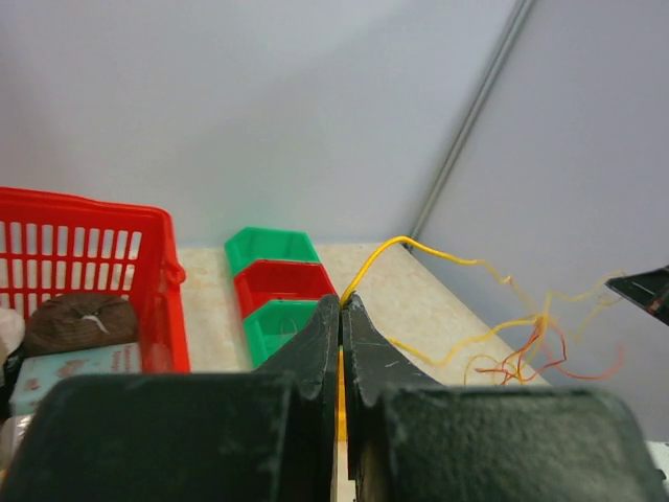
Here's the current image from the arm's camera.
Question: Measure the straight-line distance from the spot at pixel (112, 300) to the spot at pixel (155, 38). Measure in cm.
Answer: 42.6

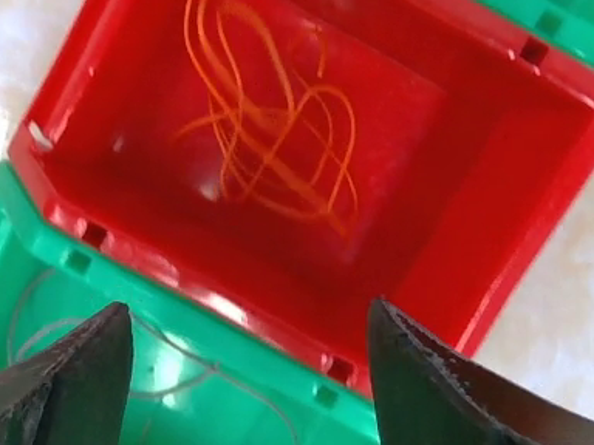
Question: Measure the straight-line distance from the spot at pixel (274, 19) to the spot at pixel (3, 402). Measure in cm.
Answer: 20.4

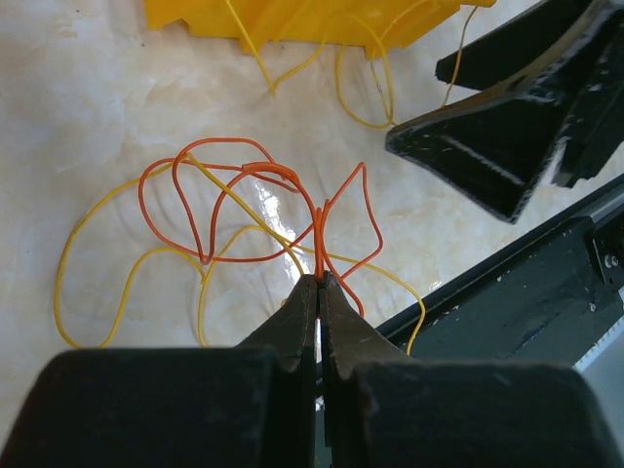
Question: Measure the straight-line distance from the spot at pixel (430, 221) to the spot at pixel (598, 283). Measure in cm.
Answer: 22.1

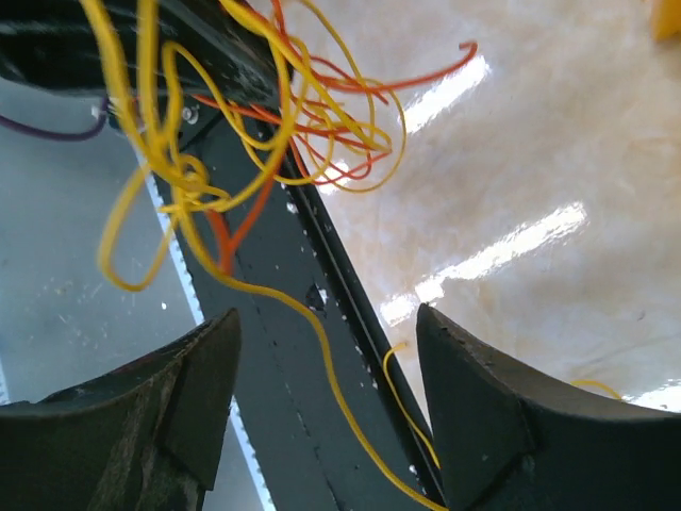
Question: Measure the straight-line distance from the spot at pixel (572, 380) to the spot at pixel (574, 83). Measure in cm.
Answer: 14.9

